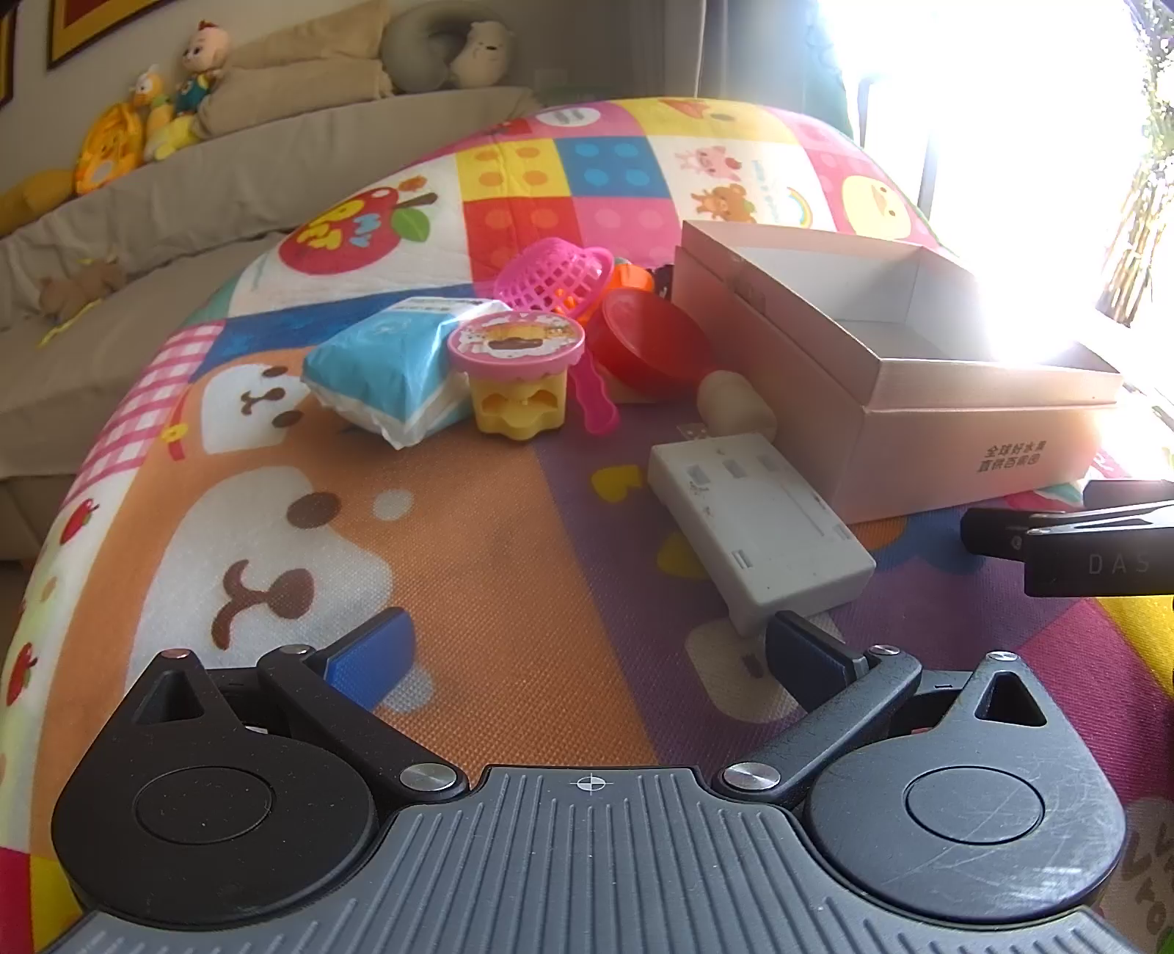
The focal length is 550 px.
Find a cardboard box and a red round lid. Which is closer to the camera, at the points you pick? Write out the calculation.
Cardboard box: at (886, 428), depth: about 16.1 cm
Red round lid: at (637, 336), depth: about 24.3 cm
Compare the depths: 16.1 < 24.3
Answer: cardboard box
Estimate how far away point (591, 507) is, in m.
0.198
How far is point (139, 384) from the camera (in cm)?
27.6
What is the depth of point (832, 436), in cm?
17.6
